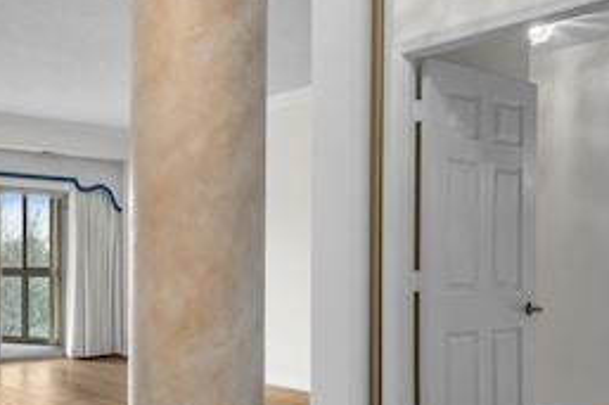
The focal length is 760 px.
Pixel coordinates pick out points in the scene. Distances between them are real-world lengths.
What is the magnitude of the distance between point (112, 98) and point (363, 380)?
6.37m

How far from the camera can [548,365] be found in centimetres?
143

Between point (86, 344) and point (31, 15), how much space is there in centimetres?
464

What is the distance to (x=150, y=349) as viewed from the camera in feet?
8.85

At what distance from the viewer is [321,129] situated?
1.40 meters

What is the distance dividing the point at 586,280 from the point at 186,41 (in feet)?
5.39

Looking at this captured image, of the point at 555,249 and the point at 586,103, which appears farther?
the point at 555,249

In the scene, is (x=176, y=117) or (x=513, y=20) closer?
(x=513, y=20)

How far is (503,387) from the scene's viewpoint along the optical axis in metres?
1.42

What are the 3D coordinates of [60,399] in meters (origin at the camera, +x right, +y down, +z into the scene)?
(-1.97, 1.59, 5.80)

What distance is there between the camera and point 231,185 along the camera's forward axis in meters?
2.75

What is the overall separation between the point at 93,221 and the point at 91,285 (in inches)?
29.8

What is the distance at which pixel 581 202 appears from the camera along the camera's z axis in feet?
4.29

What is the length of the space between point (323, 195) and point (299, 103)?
580cm

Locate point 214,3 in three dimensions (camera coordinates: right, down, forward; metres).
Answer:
(-0.33, -0.69, 2.78)

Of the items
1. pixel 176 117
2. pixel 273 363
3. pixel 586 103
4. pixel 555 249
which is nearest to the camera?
pixel 586 103

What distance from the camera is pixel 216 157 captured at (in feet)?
8.95

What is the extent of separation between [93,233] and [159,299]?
6231 millimetres

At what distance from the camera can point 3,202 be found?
7978 mm

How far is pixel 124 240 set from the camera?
8849 mm

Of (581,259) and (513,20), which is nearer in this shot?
(513,20)

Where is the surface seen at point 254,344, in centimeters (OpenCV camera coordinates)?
(-19, 53, 279)

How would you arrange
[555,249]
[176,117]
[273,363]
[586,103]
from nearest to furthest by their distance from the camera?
[586,103] → [555,249] → [176,117] → [273,363]
